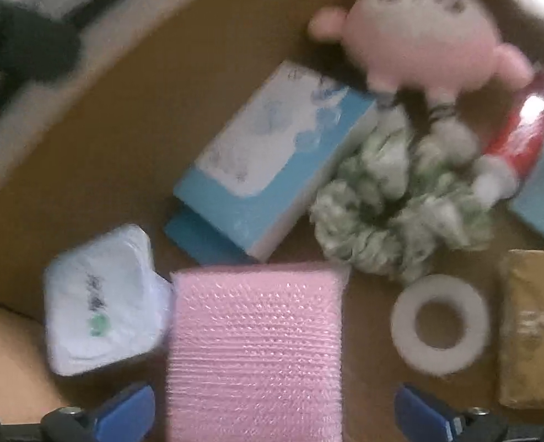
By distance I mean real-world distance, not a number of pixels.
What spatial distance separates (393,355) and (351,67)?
174 millimetres

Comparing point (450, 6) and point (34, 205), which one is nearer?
point (34, 205)

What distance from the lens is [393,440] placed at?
0.167 metres

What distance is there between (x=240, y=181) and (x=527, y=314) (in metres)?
0.161

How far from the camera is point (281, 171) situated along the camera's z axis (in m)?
0.219

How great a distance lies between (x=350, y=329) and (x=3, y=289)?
0.177 meters

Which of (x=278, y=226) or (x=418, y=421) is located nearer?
(x=418, y=421)

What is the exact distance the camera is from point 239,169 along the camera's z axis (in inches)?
8.98

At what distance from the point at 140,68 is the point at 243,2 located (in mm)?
67

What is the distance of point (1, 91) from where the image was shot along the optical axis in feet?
1.524

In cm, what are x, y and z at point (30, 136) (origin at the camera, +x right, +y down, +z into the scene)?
(-10.7, -4.2, 16.1)

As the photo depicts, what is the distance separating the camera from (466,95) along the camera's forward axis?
22.9 centimetres

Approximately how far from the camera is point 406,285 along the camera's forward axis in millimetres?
194

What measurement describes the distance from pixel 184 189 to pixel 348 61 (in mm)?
130

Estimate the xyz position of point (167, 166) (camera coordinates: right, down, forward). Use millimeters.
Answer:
(-58, -32, 227)

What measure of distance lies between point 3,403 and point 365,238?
0.176m

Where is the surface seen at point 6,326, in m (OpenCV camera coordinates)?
(-0.131, 0.046, 0.168)

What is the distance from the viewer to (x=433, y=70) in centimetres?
21.4

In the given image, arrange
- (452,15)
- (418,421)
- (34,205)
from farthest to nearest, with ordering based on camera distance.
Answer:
(452,15), (34,205), (418,421)

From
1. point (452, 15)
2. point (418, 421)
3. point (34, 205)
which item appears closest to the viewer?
point (418, 421)

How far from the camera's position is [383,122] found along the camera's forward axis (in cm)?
22.2

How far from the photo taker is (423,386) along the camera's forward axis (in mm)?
174

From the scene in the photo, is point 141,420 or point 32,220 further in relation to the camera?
point 32,220
